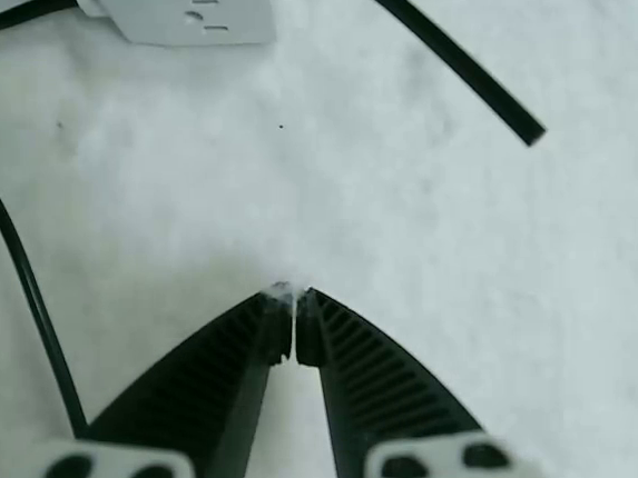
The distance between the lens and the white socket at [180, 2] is 13.1 centimetres.
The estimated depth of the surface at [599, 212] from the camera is 15.0 centimetres.
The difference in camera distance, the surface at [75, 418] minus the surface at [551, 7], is -2.6 centimetres.
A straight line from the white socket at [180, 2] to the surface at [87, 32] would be 4.0 centimetres long.
